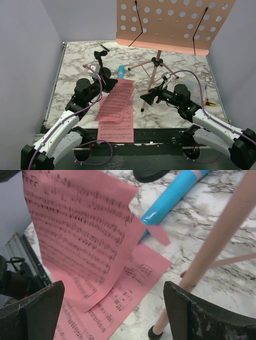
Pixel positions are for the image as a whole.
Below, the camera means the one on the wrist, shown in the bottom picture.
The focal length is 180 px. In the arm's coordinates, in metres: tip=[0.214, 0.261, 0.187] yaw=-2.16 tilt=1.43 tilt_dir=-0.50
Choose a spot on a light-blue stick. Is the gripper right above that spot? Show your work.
Light-blue stick: at (183, 181)
Where the gripper would land: (159, 314)
Gap right in the picture ≈ 0.069 m
Gap up in the picture ≈ 0.234 m
Picture right, in the arm's axes = (cos(yaw), sin(yaw)) = (cos(-2.16), sin(-2.16)) = (-0.556, -0.831)
Picture up, in the arm's axes = (-sin(yaw), cos(yaw)) = (0.831, -0.556)
Move = gap right × picture right + gap up × picture up = 0.069 × (-0.556, -0.831) + 0.234 × (0.831, -0.556) = (0.156, -0.187) m
Goal = tip + move = (0.214, 0.261) + (0.156, -0.187) = (0.370, 0.074) m
Length of the move = √(0.156² + (-0.187)²) = 0.244 m
Lined up (within 0.02 m)? 0.244 ≥ 0.02, so no
